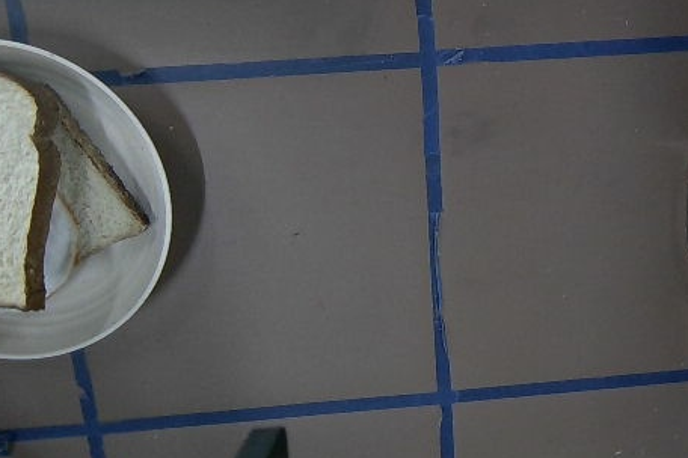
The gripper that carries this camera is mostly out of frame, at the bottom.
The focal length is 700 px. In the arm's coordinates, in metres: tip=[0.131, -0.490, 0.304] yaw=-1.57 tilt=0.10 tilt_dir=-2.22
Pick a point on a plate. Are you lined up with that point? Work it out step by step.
Plate: pixel (98, 296)
Spot straight below the gripper: (427, 196)
Gap right in the image ≈ -0.213 m
Gap up in the image ≈ -0.057 m
Image right, in the arm's axes = (cos(yaw), sin(yaw)) = (cos(-1.57), sin(-1.57)) = (0.001, -1.000)
Image up, in the arm's axes = (-sin(yaw), cos(yaw)) = (1.000, 0.001)
Move = gap right × image right + gap up × image up = -0.213 × (0.001, -1.000) + (-0.057) × (1.000, 0.001) = (-0.057, 0.213) m
Goal = tip + move = (0.131, -0.490) + (-0.057, 0.213) = (0.074, -0.277) m
Distance to move = √((-0.057)² + 0.213²) = 0.220 m
Lined up (within 0.02 m)? 0.220 ≥ 0.02, so no
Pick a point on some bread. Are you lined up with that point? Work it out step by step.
Bread: pixel (8, 118)
Spot straight below the gripper: (427, 196)
Gap right in the image ≈ -0.239 m
Gap up in the image ≈ 0.060 m
Image right, in the arm's axes = (cos(yaw), sin(yaw)) = (cos(-1.57), sin(-1.57)) = (0.001, -1.000)
Image up, in the arm's axes = (-sin(yaw), cos(yaw)) = (1.000, 0.001)
Move = gap right × image right + gap up × image up = -0.239 × (0.001, -1.000) + 0.060 × (1.000, 0.001) = (0.060, 0.239) m
Goal = tip + move = (0.131, -0.490) + (0.060, 0.239) = (0.191, -0.251) m
Distance to move = √(0.060² + 0.239²) = 0.246 m
Lined up (within 0.02 m)? 0.246 ≥ 0.02, so no
